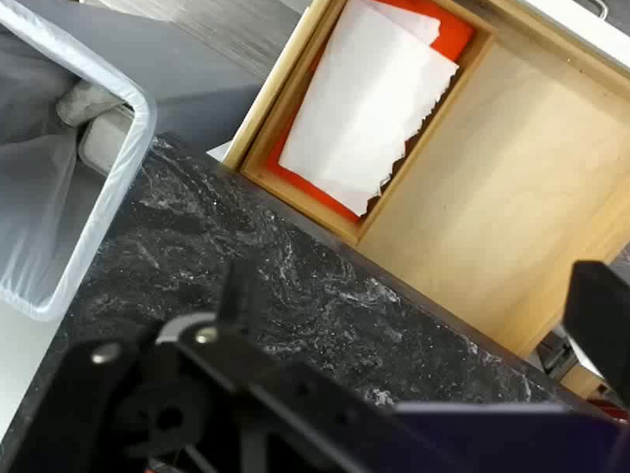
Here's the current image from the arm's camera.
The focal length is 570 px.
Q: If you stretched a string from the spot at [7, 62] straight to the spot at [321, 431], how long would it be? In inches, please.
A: approximately 40.9 inches
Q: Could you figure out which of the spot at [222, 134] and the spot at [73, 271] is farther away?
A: the spot at [222, 134]
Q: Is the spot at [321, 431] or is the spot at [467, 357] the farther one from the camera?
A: the spot at [467, 357]
